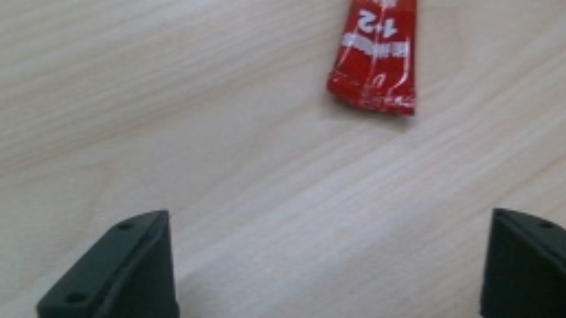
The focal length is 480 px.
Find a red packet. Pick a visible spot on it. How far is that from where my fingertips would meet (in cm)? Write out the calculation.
Where the fingertips would meet: pixel (323, 242), depth ≈ 11.4 cm
Red packet: pixel (371, 77), depth ≈ 14.1 cm
Forward = object depth - fingertip depth = 14.1 - 11.4 = 2.7 cm
Right of the fingertips ≈ 1.7 cm
Down from the fingertips ≈ -4.7 cm
Total distance = sqrt(forward^2 + right^2 + down^2) = sqrt(2.7^2 + 1.7^2 + (-4.7)^2) = 5.7 cm
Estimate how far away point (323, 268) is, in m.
0.125
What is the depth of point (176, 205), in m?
0.129
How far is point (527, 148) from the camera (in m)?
0.143
